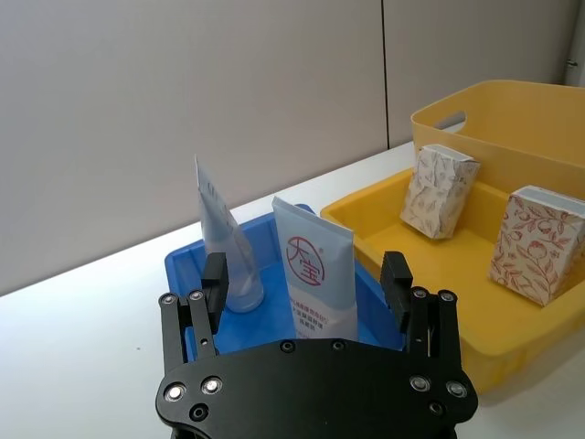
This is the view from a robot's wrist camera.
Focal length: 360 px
I need to know: is point [16, 75] over 90 cm from the camera?
=> no
Compute the depth of point [203, 106] in camera coordinates. Give it in centimeters. Just the number.
=> 46.5
How far is point [385, 364] from me, looking through this camera (centimeters)? Just the number.
=> 11.3
depth check: point [362, 362] vs point [362, 278], which is farther
=> point [362, 278]
